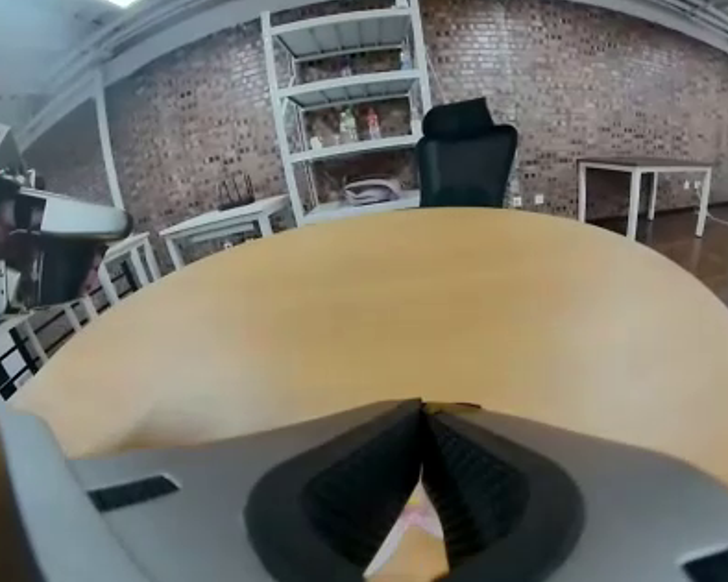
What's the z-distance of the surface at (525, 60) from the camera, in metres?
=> Around 1.644 m.
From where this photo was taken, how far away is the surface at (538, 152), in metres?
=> About 1.978 m.
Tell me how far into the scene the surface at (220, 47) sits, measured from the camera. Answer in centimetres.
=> Depth: 182.5 cm.
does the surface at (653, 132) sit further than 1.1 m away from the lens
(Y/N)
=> Y
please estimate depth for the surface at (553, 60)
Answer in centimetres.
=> Looks like 159.6 cm.
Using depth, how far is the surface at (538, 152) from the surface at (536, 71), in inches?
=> Around 28.9 in.
